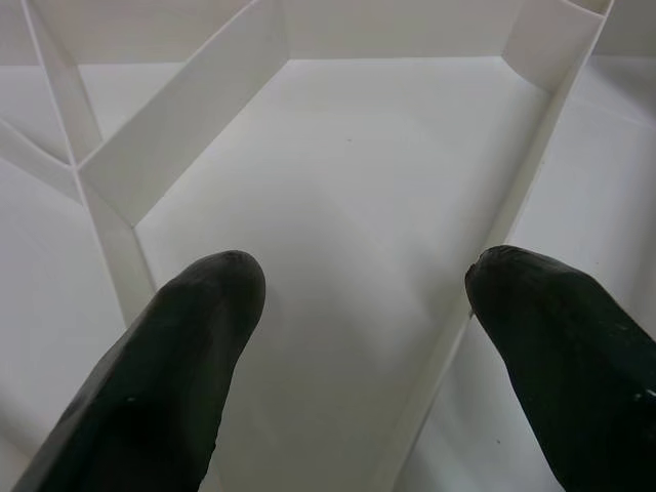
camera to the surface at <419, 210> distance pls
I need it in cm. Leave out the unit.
14.1
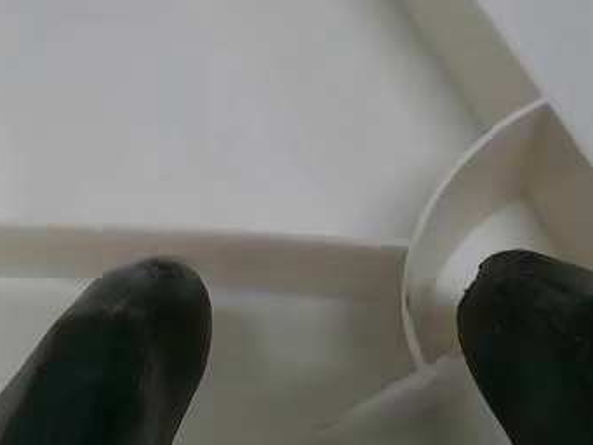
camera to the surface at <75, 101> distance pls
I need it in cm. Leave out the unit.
15.2
